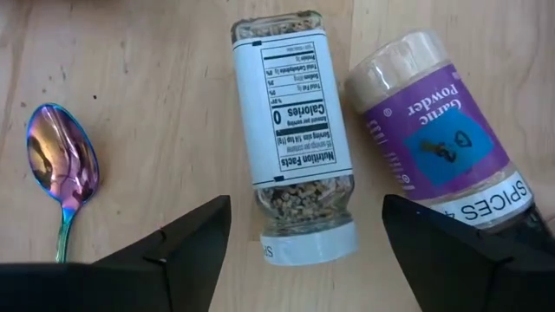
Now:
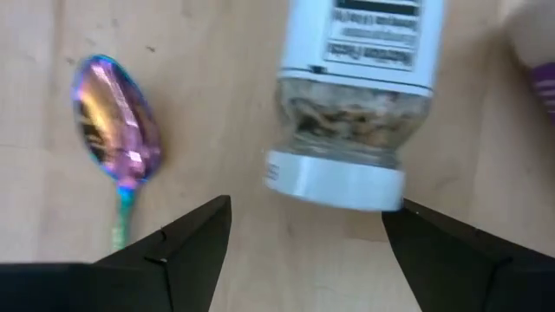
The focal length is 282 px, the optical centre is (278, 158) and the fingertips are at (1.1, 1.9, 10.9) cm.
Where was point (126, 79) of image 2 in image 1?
[71, 121]
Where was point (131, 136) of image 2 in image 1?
[74, 165]
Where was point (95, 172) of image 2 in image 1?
[41, 196]
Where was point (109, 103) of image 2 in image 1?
[56, 140]
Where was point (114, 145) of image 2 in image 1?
[60, 172]
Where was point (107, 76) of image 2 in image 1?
[54, 119]
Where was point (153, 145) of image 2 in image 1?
[93, 172]
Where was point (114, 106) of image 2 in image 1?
[59, 142]
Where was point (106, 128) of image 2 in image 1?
[52, 159]
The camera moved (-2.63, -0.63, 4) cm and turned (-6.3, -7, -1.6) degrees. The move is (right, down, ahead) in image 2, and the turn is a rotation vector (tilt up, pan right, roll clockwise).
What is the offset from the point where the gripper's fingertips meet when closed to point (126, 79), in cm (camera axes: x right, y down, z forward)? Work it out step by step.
Match in image 1: (71, 121)
Lens distortion: small
Corrected for the turn = (71, 121) rotated by (6.3, 7, 1.6) degrees = (118, 88)
Parallax in y = 88 - 79 = 9 px, too small to triangulate
Depth: about 10.6 cm
Right of the camera = (x - centre x) * depth / focal length = (126 - 278) * 10.6 / 282 = -5.7 cm
Down from the camera = (y - centre y) * depth / focal length = (79 - 158) * 10.6 / 282 = -3.0 cm
Offset = (right, down, depth) - fingertips = (-5.7, -3.0, 10.6) - (1.1, 1.9, 10.9) = (-6.8, -4.9, -0.3) cm
Is that point where the fingertips would close? no
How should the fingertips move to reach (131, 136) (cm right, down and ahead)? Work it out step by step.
Match in image 1: (74, 165)
Lens distortion: small
Corrected for the turn = (74, 165) rotated by (6.3, 7, 1.6) degrees = (122, 130)
Parallax in x = 122 - 131 = -9 px, too small to triangulate
Depth: about 11.0 cm
Right of the camera = (x - centre x) * depth / focal length = (131 - 278) * 11.0 / 282 = -5.7 cm
Down from the camera = (y - centre y) * depth / focal length = (136 - 158) * 11.0 / 282 = -0.9 cm
Offset = (right, down, depth) - fingertips = (-5.7, -0.9, 11.0) - (1.1, 1.9, 10.9) = (-6.8, -2.8, 0.1) cm
Is that point where the fingertips would close? no
